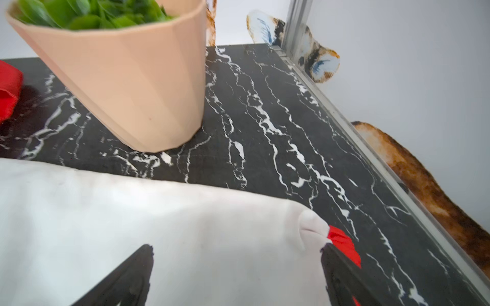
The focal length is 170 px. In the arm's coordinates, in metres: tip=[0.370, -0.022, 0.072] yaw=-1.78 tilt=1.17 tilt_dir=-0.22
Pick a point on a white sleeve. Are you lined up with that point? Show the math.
White sleeve: at (158, 217)
Spot straight below the gripper: (237, 269)
Offset right in the picture: about -0.071 m
Offset up in the picture: about 0.036 m
Picture right, in the arm's axes = (cos(yaw), sin(yaw)) = (cos(-1.78), sin(-1.78)) = (-0.208, -0.978)
Picture up, in the arm's axes = (-sin(yaw), cos(yaw)) = (0.978, -0.208)
Move = offset right * picture right + offset up * picture up = -0.071 * (-0.208, -0.978) + 0.036 * (0.978, -0.208) = (0.050, 0.062) m
Goal = tip + move = (0.370, -0.022) + (0.050, 0.062) = (0.420, 0.040) m
Length of the move = sqrt(0.050^2 + 0.062^2) = 0.080 m
Lined up (within 0.02 m)? 0.080 >= 0.02, so no
